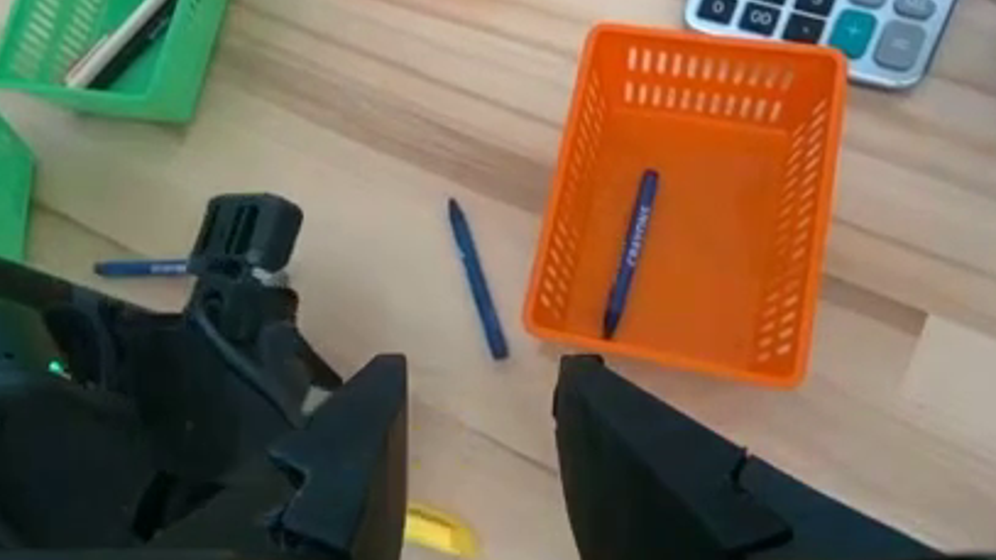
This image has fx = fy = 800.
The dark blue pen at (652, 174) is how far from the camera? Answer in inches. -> 15.6
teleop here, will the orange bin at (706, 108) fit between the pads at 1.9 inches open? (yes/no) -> no
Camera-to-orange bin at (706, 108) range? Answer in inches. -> 15.6
